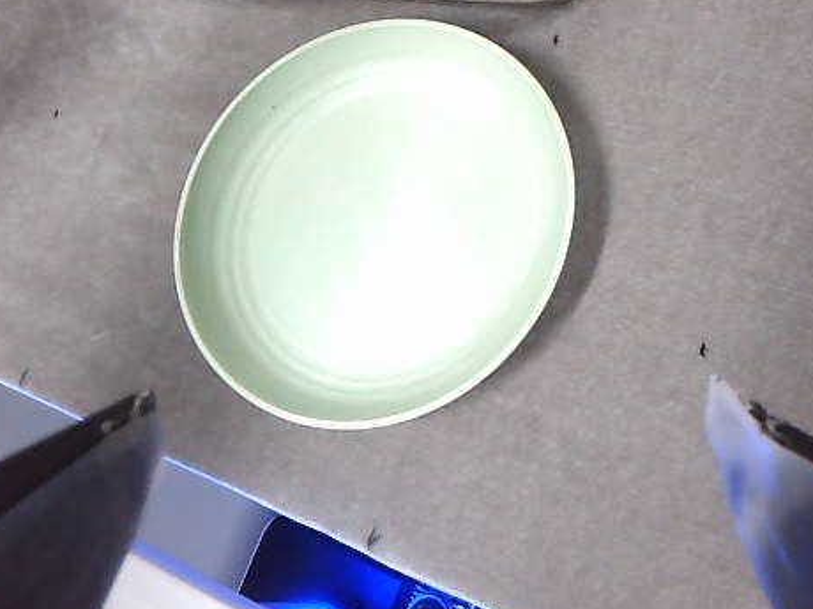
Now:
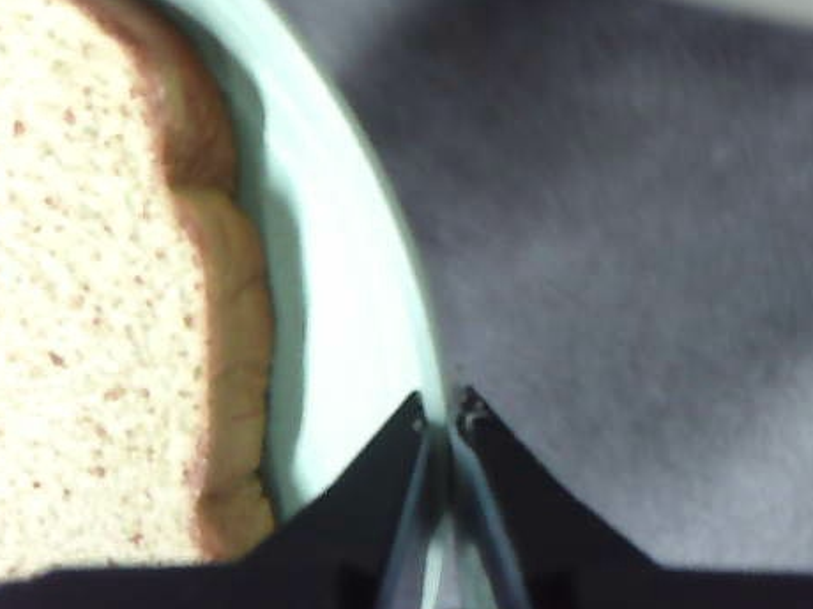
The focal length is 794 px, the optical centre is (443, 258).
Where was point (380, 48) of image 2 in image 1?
[196, 49]
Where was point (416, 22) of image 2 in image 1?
[219, 30]
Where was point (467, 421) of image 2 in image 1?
on the gripper
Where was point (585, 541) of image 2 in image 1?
on the gripper
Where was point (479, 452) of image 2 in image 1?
on the gripper
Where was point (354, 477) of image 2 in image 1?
on the gripper
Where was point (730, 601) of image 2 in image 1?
on the gripper
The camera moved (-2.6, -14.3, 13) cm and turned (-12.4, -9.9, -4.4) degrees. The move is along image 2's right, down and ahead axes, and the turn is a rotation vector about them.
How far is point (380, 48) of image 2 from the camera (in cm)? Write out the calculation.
Match in image 1: (196, 49)
Lens distortion: small
With the camera's turn undone = (196, 49) rotated by (12.4, 9.9, 4.4) degrees = (350, -152)
Parallax in y = -152 - 48 = -200 px
Pixels from centre = -152 - 258 = -410 px
Depth = (focal length · move down - pixels from centre · move ahead) / parallax = (794 · (-14.3) - (-410) · 13) / (-200) = (-11354.2 - (-5330)) / (-200) = -6024.2 / (-200) = 30.1 cm
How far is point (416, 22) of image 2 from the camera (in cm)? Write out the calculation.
Match in image 1: (219, 30)
Lens distortion: small
With the camera's turn undone = (219, 30) rotated by (12.4, 9.9, 4.4) degrees = (374, -173)
Parallax in y = -173 - 22 = -195 px
Pixels from centre = -173 - 258 = -431 px
Depth = (focal length · move down - pixels from centre · move ahead) / parallax = (794 · (-14.3) - (-431) · 13) / (-195) = (-11354.2 - (-5603)) / (-195) = -5751.2 / (-195) = 29.5 cm
